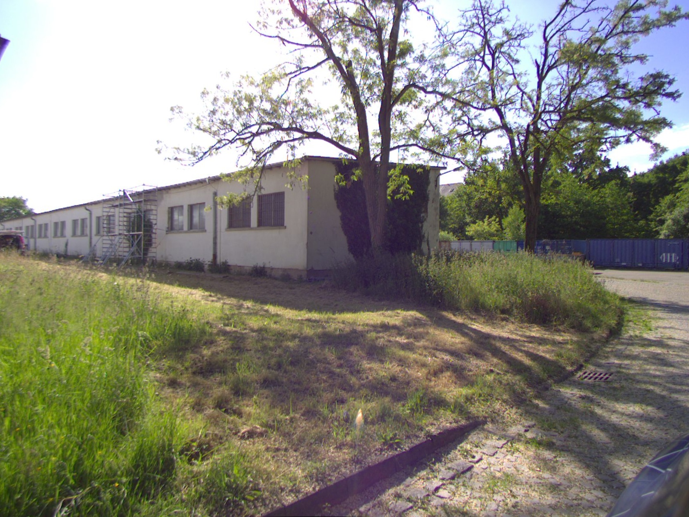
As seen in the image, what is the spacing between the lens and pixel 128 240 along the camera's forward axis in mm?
25310

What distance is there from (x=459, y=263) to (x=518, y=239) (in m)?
35.8

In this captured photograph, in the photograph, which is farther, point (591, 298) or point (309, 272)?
point (309, 272)

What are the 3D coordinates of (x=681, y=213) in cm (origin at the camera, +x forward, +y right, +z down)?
(4944, 3681, -483)

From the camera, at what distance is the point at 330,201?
1669cm

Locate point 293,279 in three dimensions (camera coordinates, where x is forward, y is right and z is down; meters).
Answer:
(16.14, -1.94, 0.77)

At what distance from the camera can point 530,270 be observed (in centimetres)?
1167

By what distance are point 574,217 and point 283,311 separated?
61.5 meters

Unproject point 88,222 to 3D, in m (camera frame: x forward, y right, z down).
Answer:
(31.82, -19.84, -2.71)

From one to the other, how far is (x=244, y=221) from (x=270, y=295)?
7278mm

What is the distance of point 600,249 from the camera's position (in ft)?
133

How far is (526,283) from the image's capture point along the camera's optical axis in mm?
10121

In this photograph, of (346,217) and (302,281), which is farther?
(346,217)

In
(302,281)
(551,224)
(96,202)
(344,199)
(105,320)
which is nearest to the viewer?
(105,320)

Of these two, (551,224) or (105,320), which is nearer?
(105,320)

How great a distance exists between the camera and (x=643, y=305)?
13.3 metres

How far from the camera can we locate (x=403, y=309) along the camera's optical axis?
10.1 meters

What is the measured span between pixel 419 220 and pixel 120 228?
776 inches

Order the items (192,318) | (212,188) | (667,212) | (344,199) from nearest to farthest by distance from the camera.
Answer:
(192,318)
(344,199)
(212,188)
(667,212)

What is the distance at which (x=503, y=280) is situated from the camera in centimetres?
1089

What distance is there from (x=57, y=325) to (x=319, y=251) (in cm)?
1249

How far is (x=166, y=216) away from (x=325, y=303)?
1612 cm

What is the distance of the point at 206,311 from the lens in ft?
27.6
